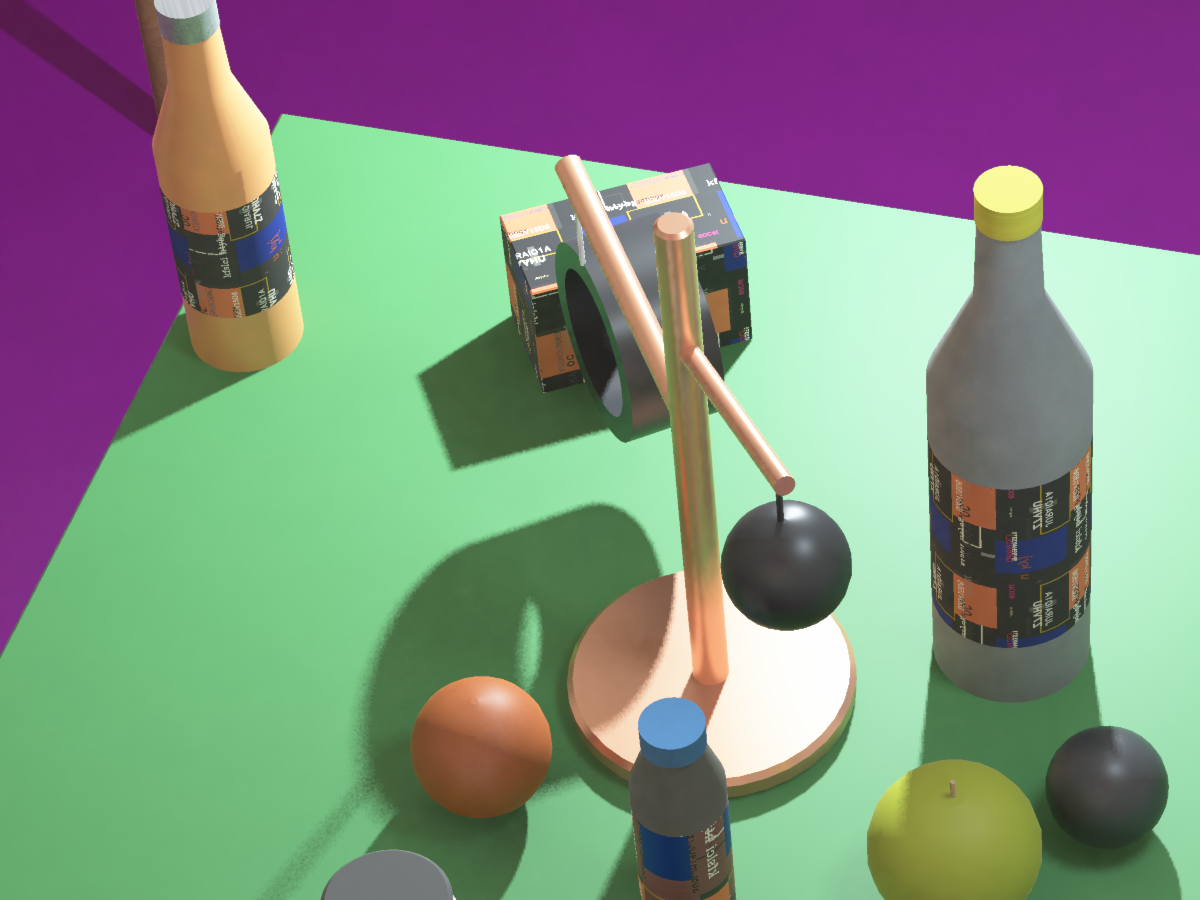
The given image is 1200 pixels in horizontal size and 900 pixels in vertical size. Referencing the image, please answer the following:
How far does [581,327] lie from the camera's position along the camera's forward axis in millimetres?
2121

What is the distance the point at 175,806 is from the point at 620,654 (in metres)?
0.226

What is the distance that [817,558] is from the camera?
181.8cm

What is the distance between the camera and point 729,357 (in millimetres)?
2224

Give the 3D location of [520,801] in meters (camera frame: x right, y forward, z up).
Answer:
(-0.037, 1.999, -0.164)

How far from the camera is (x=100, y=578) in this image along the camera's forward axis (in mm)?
2149

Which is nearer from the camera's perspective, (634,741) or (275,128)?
(634,741)

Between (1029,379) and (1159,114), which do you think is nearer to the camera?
(1029,379)

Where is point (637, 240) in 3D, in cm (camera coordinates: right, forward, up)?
(1.8, 205.8, 10.1)

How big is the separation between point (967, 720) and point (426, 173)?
48.8 cm

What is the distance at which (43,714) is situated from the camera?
2.090 metres

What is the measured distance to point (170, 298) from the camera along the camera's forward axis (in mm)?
3218

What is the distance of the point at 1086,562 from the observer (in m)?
2.010

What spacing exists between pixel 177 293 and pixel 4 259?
0.144 m

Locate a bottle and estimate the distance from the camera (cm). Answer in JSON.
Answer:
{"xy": [222, 200], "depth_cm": 215.5}

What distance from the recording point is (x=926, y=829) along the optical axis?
1912mm

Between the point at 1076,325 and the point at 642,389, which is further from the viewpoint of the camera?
the point at 1076,325

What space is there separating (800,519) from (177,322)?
1.817 feet
